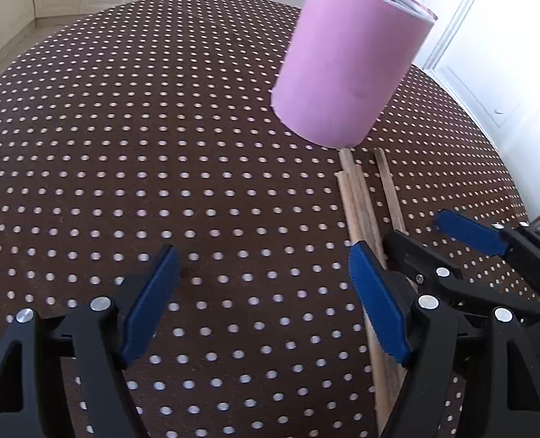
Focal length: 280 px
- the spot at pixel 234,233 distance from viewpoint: 13.9 cm
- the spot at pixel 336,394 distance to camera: 11.1 cm
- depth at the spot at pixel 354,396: 11.2 cm
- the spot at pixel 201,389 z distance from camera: 9.9 cm
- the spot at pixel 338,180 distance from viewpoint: 17.2 cm
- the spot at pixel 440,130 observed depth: 25.4 cm
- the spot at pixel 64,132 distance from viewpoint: 13.4 cm
